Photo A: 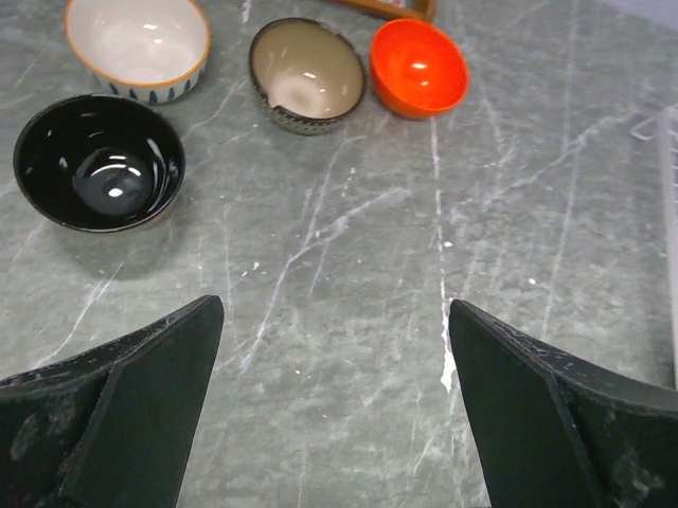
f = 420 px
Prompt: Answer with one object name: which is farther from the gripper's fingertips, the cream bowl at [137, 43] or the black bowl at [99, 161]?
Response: the cream bowl

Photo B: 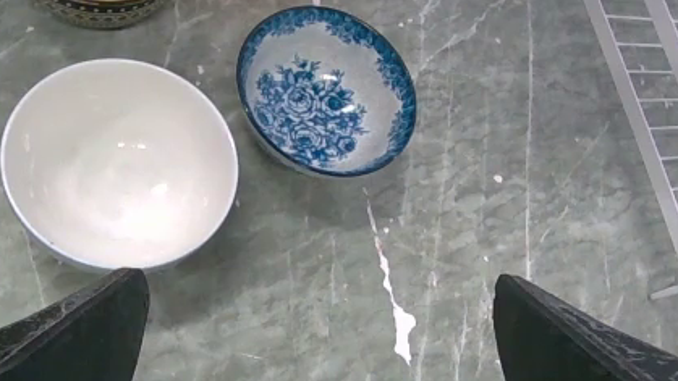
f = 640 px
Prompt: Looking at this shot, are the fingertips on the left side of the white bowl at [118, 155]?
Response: nope

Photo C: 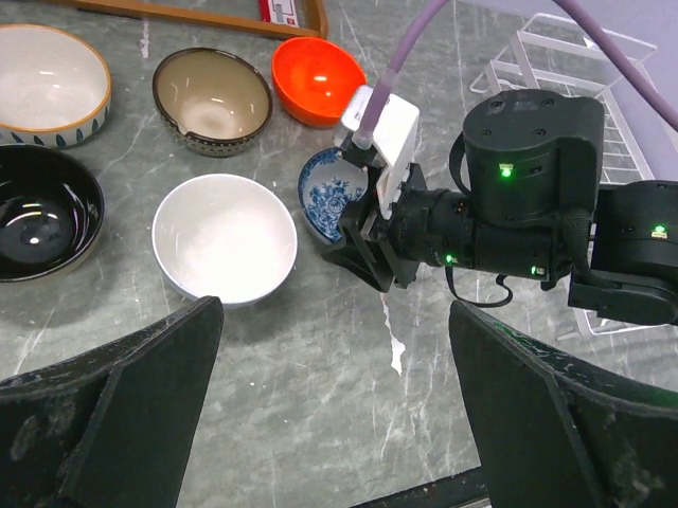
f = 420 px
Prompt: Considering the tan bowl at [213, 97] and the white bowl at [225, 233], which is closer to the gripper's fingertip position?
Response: the white bowl

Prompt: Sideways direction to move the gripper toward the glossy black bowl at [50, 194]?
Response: left

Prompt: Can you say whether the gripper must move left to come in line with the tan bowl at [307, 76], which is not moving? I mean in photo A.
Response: yep

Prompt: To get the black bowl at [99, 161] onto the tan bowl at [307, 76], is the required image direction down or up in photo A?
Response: up

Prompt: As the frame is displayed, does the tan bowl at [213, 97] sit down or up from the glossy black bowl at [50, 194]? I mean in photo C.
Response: up

